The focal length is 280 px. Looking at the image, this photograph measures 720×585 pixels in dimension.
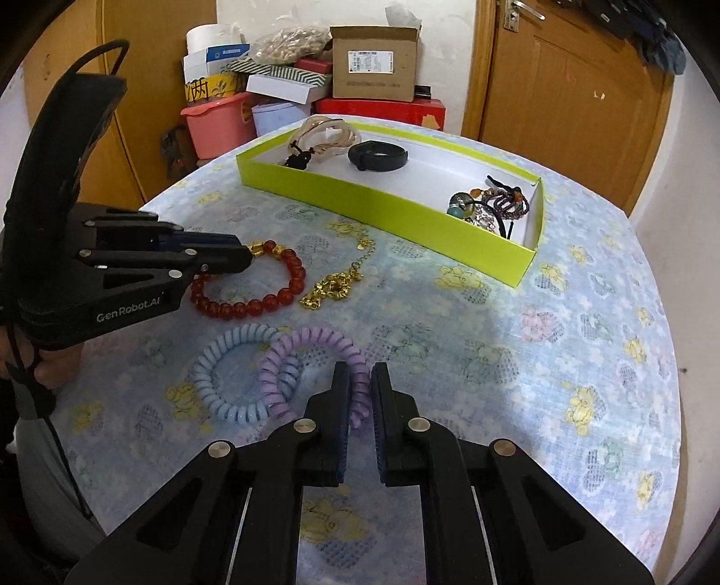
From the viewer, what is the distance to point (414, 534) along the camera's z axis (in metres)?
0.082

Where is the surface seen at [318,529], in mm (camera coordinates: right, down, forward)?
(-16, 92, 83)

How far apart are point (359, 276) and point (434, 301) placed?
4.8 centimetres

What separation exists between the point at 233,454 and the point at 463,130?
1079 millimetres

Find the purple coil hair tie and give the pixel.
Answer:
[311, 356]

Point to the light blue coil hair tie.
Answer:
(230,374)

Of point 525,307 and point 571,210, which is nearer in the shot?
point 525,307

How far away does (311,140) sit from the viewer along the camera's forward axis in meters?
0.258

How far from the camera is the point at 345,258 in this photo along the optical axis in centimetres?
18.0

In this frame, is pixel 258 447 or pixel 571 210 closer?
pixel 258 447

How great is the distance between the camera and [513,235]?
202mm

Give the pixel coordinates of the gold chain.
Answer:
(335, 284)

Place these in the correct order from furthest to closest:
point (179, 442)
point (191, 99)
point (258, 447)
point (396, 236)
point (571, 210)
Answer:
point (191, 99), point (571, 210), point (396, 236), point (179, 442), point (258, 447)

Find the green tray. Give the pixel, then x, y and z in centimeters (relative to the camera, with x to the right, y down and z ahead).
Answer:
(405, 212), at (3.1, -6.0, 17.5)

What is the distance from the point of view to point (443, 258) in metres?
0.181

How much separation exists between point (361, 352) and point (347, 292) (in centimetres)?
4.0

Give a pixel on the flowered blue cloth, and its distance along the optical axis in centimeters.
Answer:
[563,324], 14.6 centimeters

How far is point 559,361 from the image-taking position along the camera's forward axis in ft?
0.425

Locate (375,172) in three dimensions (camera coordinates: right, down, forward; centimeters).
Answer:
(1.7, -13.2, 26.0)

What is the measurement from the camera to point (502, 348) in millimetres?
137

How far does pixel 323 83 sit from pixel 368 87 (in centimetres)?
13.4

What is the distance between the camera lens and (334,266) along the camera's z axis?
0.175 metres
